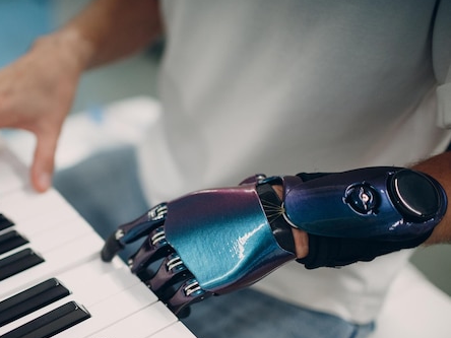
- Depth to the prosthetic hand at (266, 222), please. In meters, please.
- 0.457 meters
